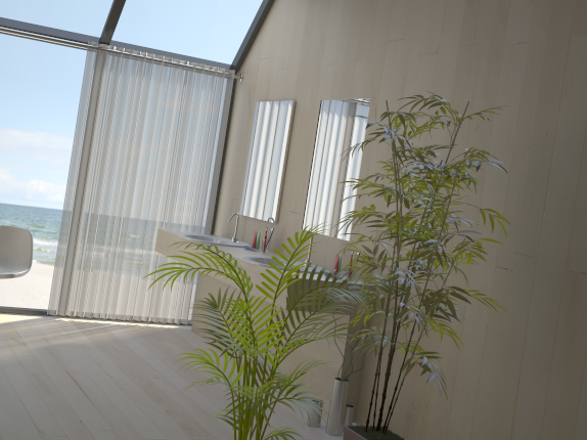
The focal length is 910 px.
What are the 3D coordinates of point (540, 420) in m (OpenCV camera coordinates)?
(1.03, 0.83, 3.82)

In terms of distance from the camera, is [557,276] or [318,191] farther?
[318,191]

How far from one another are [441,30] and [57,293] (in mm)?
3611

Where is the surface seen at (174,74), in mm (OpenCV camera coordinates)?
(-934, -1143, 7054)

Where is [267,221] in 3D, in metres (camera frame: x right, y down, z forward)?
(-0.19, 0.01, 6.51)

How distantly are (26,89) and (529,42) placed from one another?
13.7 metres

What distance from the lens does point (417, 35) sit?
4994 mm

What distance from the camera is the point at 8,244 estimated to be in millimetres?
6461

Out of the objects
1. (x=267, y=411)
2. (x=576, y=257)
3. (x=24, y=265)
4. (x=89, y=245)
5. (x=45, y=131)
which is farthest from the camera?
(x=45, y=131)

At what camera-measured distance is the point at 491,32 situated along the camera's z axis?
4399 millimetres

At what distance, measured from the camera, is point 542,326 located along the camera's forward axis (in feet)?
12.7

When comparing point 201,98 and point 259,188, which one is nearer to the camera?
point 259,188

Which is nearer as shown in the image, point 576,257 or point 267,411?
point 576,257

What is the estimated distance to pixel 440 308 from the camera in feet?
12.4

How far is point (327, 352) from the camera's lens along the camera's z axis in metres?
5.22

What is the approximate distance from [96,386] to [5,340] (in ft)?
3.68

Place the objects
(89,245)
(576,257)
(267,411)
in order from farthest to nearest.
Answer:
(89,245)
(267,411)
(576,257)

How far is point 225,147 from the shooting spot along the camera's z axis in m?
7.39

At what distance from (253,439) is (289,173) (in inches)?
88.5

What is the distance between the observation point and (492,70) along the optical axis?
172 inches

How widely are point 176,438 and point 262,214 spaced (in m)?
2.47

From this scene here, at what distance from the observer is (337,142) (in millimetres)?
5695

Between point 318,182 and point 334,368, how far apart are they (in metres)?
1.31
